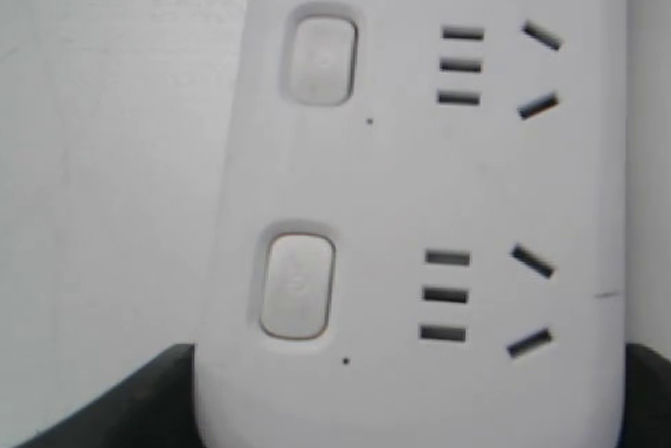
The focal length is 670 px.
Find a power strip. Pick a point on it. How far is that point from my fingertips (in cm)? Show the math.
Where the fingertips would meet: at (413, 420), depth: about 12.0 cm
Power strip: at (411, 333), depth: about 11.0 cm
Ahead = object depth - fingertip depth = 11.0 - 12.0 = -1.0 cm
Right of the fingertips: about 0.0 cm
Down from the fingertips: about -1.7 cm
Total distance = sqrt(ahead^2 + right^2 + down^2) = sqrt((-1.0)^2 + 0.0^2 + (-1.7)^2) = 2.0 cm
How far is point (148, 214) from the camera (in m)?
0.147
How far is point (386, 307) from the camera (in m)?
0.112
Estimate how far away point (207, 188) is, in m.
0.148
